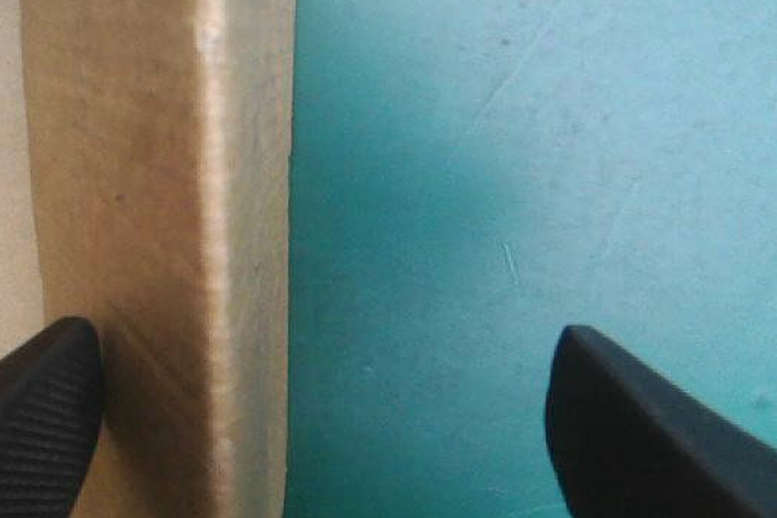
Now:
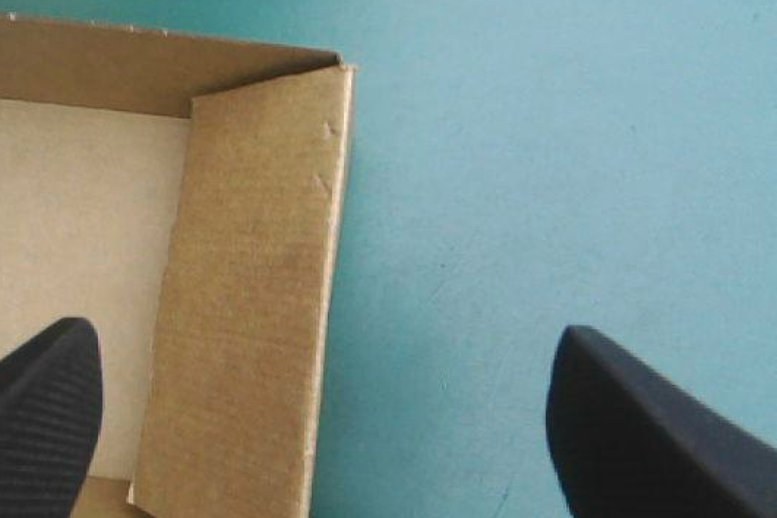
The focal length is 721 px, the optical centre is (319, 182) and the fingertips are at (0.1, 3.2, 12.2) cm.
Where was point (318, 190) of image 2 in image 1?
out of view
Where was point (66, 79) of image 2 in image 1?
out of view
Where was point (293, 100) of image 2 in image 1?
out of view
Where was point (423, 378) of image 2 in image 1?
[472, 252]
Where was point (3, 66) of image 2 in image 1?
out of view
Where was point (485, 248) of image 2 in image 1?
out of view
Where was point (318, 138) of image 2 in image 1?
out of view
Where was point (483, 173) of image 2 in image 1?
out of view
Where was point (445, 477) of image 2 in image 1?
[512, 407]
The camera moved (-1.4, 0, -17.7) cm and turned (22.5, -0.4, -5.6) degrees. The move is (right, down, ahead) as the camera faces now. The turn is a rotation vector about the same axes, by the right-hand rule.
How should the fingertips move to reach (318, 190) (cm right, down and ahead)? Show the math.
Match in image 1: out of view, so can't triangulate
Depth by eye ≈ 25.6 cm
Right of the camera = (x - centre x) × depth / focal length = (318 - 319) × 25.6 / 721 = 0.0 cm
Down from the camera = (y - centre y) × depth / focal length = (190 - 182) × 25.6 / 721 = 0.3 cm
Offset = (right, down, depth) - fingertips = (0.0, 0.3, 25.6) - (0.1, 3.2, 12.2) = (-0.1, -2.9, 13.4) cm
Would the fingertips close on that exact spot? no
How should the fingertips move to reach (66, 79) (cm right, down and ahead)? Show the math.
Match in image 1: out of view, so can't triangulate
Depth by eye ≈ 33.0 cm
Right of the camera = (x - centre x) × depth / focal length = (66 - 319) × 33.0 / 721 = -11.6 cm
Down from the camera = (y - centre y) × depth / focal length = (79 - 182) × 33.0 / 721 = -4.7 cm
Offset = (right, down, depth) - fingertips = (-11.6, -4.7, 33.0) - (0.1, 3.2, 12.2) = (-11.7, -7.9, 20.8) cm
Would the fingertips close on that exact spot? no
